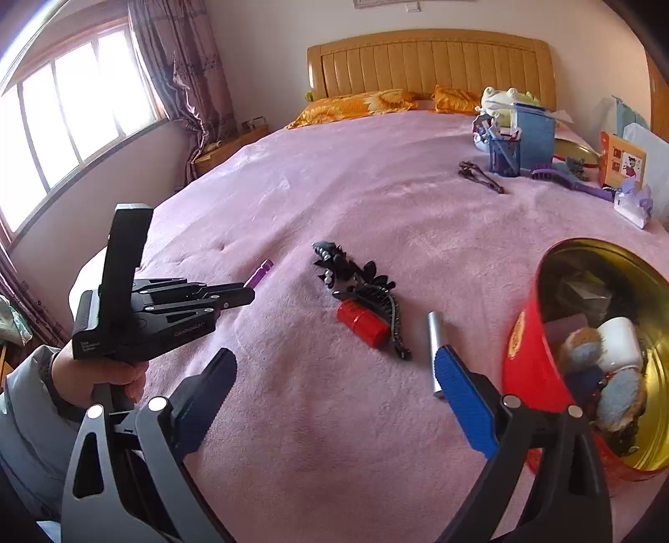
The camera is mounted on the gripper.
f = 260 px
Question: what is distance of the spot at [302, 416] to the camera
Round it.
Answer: 18 cm.

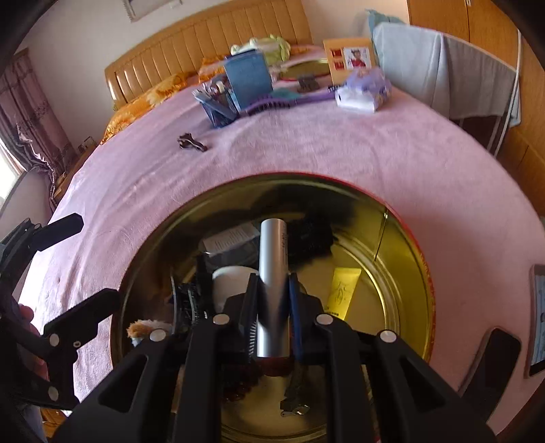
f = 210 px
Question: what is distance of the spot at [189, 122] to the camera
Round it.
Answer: 59 cm.

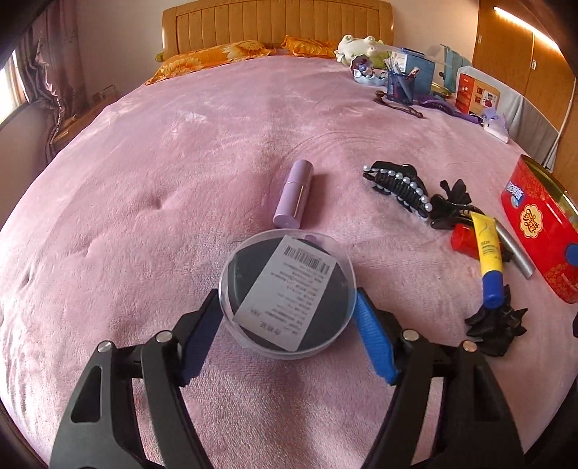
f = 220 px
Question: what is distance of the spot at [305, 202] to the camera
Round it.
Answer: 19 cm.

